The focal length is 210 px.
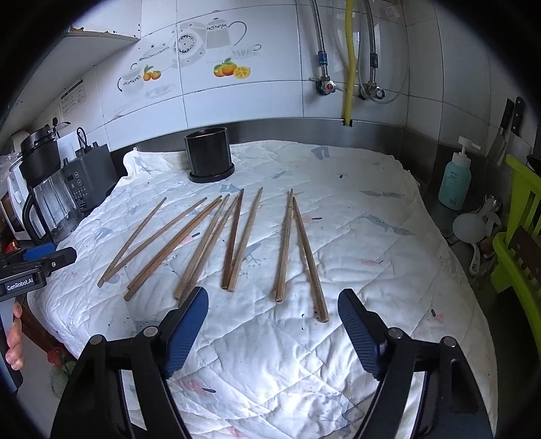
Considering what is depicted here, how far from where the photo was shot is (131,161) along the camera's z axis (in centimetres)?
51.3

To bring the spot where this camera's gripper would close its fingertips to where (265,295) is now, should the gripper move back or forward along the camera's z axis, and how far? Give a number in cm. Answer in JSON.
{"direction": "forward", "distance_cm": 7.8}

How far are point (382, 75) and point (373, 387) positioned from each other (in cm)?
68.0

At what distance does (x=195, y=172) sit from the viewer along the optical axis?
45.0 cm

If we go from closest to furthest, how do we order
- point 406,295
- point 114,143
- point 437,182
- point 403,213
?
1. point 406,295
2. point 403,213
3. point 437,182
4. point 114,143

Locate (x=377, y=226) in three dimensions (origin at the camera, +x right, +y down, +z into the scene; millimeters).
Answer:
(158, -11, 282)

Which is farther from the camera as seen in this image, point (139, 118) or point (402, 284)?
point (139, 118)

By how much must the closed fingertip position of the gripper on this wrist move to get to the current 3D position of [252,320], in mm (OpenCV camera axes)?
(-19, 46, 54)

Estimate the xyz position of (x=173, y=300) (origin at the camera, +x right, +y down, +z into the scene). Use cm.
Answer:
(-10.9, 7.4, 20.4)

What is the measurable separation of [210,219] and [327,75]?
1.475ft

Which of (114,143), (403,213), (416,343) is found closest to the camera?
(416,343)

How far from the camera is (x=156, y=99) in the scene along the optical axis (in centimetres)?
45.1

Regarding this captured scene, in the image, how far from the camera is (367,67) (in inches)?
14.86

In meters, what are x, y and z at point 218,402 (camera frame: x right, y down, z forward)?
(-0.047, 0.149, 0.134)

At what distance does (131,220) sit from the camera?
1.142ft

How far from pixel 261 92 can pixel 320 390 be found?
2.007 ft

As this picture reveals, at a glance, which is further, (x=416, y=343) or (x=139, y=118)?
(x=139, y=118)

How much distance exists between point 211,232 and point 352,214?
0.722ft

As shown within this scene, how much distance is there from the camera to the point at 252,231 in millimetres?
295

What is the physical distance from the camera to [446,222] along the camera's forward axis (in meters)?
0.299

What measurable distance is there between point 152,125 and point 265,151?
1.231ft

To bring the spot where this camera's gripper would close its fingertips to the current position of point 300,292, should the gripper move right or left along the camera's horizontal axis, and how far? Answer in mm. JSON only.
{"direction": "right", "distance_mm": 28}

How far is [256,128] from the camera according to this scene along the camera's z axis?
1.655 feet

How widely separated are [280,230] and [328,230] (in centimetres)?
6.8

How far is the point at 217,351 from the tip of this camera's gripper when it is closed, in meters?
0.092

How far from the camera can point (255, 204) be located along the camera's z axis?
35.0cm

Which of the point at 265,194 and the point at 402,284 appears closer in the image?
the point at 402,284
